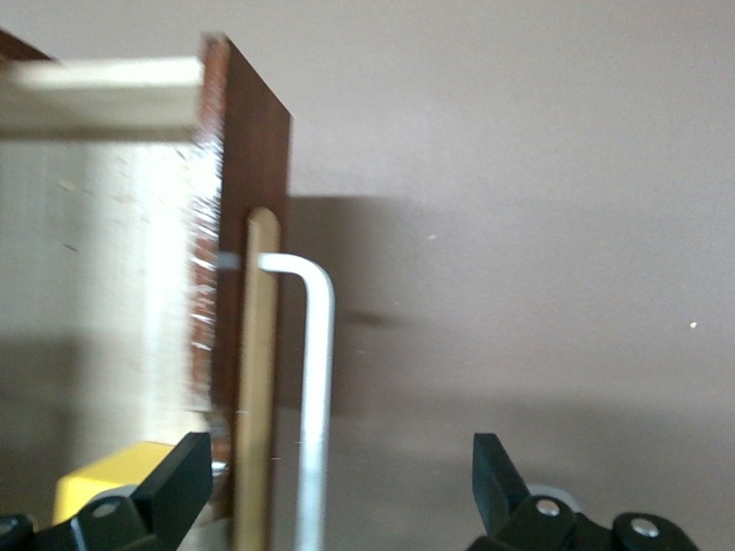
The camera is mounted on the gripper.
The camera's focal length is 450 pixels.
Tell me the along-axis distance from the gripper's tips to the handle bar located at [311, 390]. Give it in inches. 1.3 in from the fingertips.
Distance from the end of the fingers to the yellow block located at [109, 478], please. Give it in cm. Estimated at 11.6 cm.
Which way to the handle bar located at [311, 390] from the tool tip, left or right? Easy: left.
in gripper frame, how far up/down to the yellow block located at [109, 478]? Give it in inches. Shift 1.2 in down.
